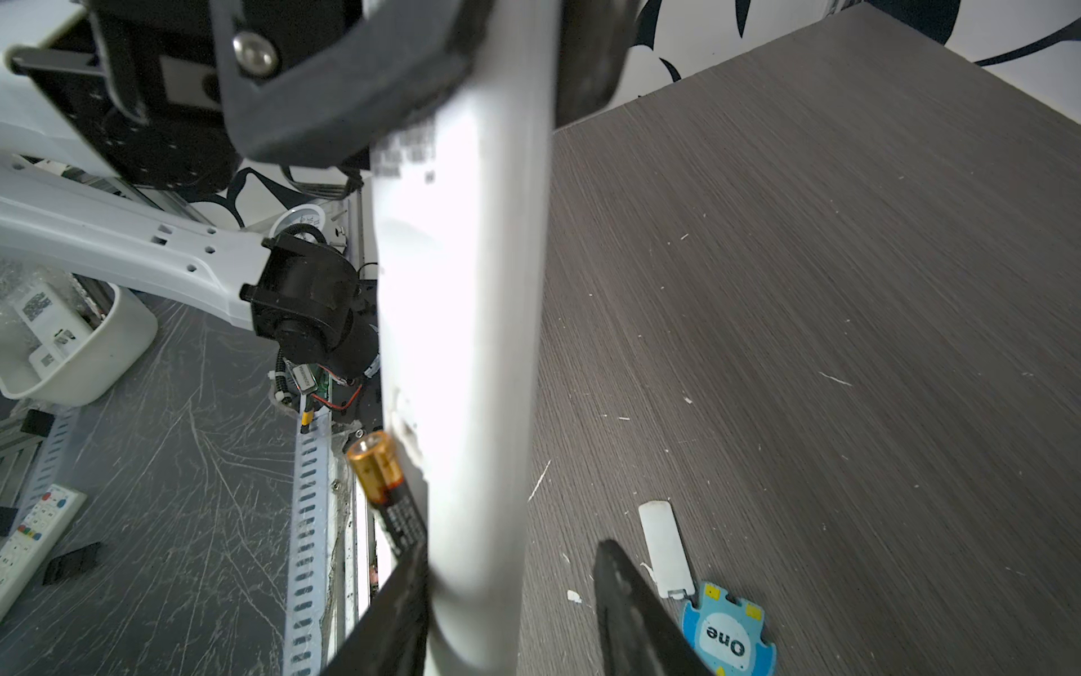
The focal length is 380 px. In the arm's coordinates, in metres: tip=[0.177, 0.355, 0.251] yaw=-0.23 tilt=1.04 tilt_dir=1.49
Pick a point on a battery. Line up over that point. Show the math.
Battery: at (373, 454)
Going straight down, the gripper lands at: (511, 557)
Offset right in the picture ≈ -0.027 m
Offset up in the picture ≈ 0.019 m
Picture right, in the arm's axes = (cos(yaw), sin(yaw)) = (cos(-0.23), sin(-0.23)) = (0.974, -0.228)
Picture up, in the arm's axes = (-sin(yaw), cos(yaw)) = (0.228, 0.974)
Move = offset right · picture right + offset up · picture up = -0.027 · (0.974, -0.228) + 0.019 · (0.228, 0.974) = (-0.022, 0.025) m
Target = tip + move = (0.177, 0.355) + (-0.022, 0.025) = (0.155, 0.380) m
Length of the move = √((-0.022)² + 0.025²) = 0.033 m
Lined up before moving (within 0.02 m)? 0.033 ≥ 0.02, so no
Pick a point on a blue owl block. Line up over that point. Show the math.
Blue owl block: at (722, 627)
Going straight down, the gripper lands at: (511, 557)
Offset right in the picture ≈ 0.086 m
Offset up in the picture ≈ -0.026 m
Picture right, in the arm's axes = (cos(yaw), sin(yaw)) = (cos(-0.23), sin(-0.23)) = (0.974, -0.228)
Picture up, in the arm's axes = (-sin(yaw), cos(yaw)) = (0.228, 0.974)
Move = offset right · picture right + offset up · picture up = 0.086 · (0.974, -0.228) + (-0.026) · (0.228, 0.974) = (0.078, -0.045) m
Target = tip + move = (0.177, 0.355) + (0.078, -0.045) = (0.255, 0.310) m
Length of the move = √(0.078² + (-0.045)²) = 0.090 m
Lined up before moving (within 0.02 m)? 0.090 ≥ 0.02, so no
